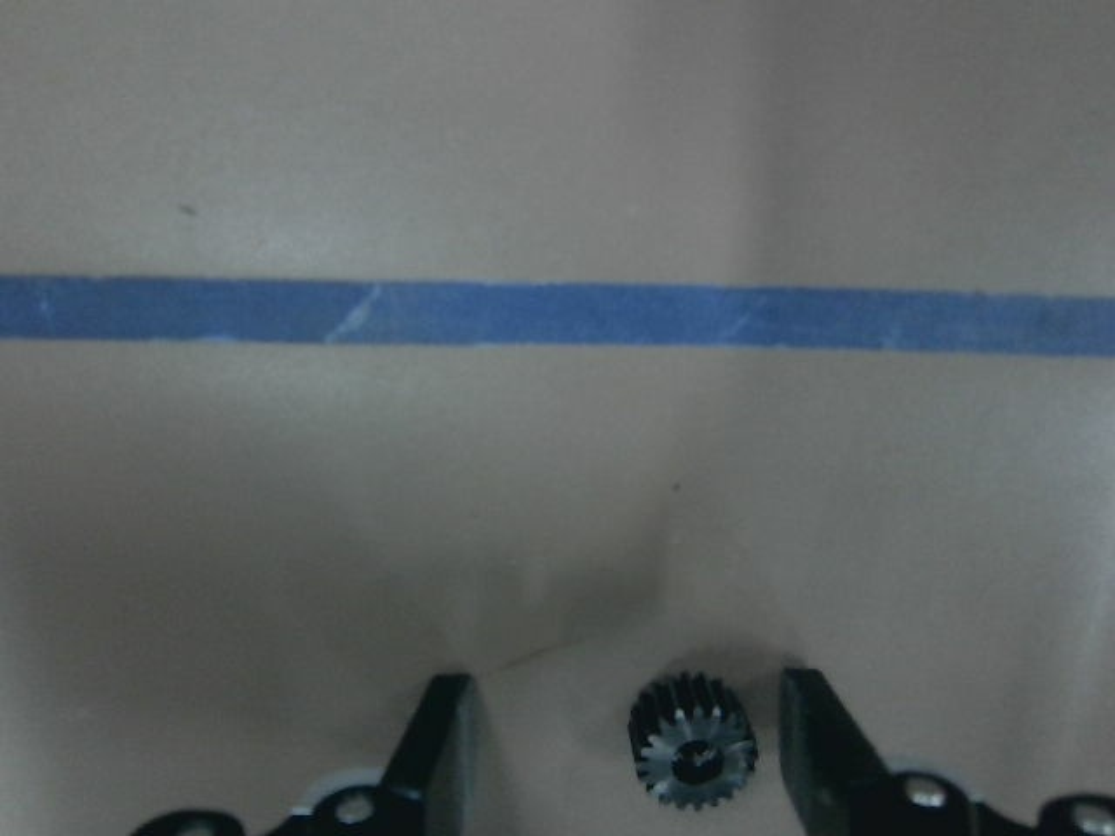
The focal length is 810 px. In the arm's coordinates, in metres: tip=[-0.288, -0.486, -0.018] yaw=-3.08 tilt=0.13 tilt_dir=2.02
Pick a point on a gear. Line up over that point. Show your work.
Gear: at (694, 748)
Where the gripper would land: (624, 710)
Offset right in the picture ≈ 0.010 m
Offset up in the picture ≈ 0.002 m
Picture right, in the arm's axes = (cos(yaw), sin(yaw)) = (cos(-3.08), sin(-3.08)) = (-0.998, -0.062)
Picture up, in the arm's axes = (-sin(yaw), cos(yaw)) = (0.062, -0.998)
Move = offset right × picture right + offset up × picture up = 0.010 × (-0.998, -0.062) + 0.002 × (0.062, -0.998) = (-0.010, -0.003) m
Goal = tip + move = (-0.288, -0.486) + (-0.010, -0.003) = (-0.298, -0.489) m
Distance to move = √((-0.010)² + (-0.003)²) = 0.010 m
Lined up before moving (within 0.02 m)? 0.010 < 0.02, so yes
